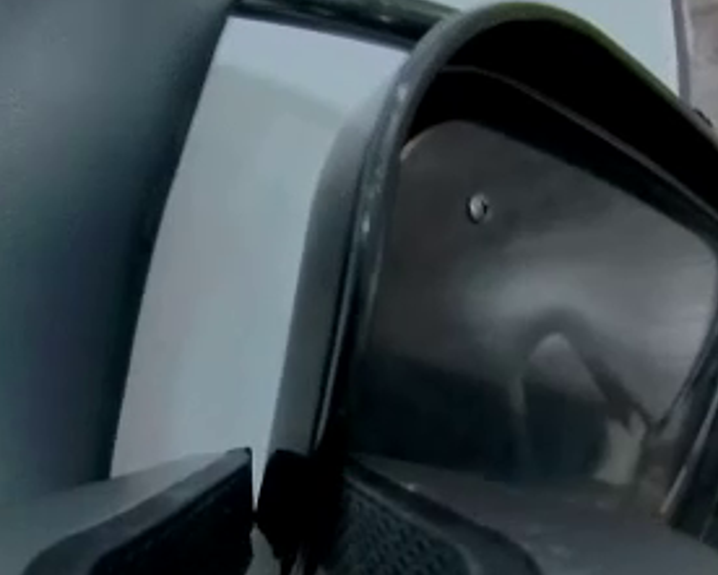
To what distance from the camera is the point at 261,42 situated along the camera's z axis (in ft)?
0.69

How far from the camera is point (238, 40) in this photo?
0.670 ft

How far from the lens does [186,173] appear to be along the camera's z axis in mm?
204

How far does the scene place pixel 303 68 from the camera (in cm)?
22.6

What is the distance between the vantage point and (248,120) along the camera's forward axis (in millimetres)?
216
